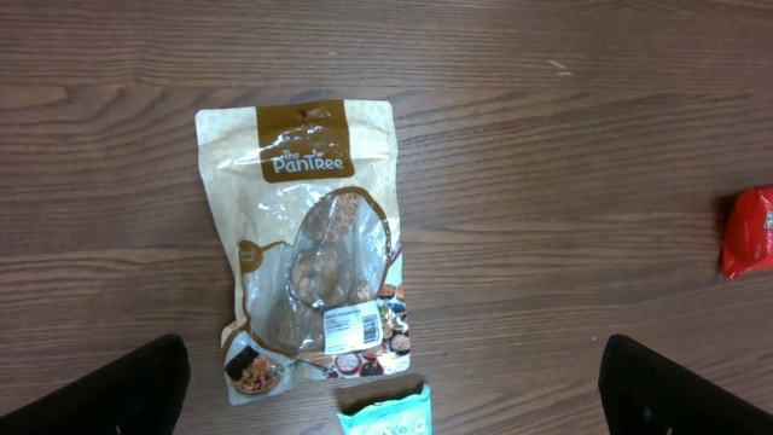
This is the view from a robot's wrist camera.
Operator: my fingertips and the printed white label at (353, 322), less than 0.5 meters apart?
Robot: yes
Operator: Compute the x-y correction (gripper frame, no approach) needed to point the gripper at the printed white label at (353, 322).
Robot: Go 0.028 meters to the left and 0.141 meters down.
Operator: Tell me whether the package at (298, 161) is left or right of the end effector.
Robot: Pretty sure it's left.
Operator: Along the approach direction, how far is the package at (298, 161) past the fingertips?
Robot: Still 0.214 meters.
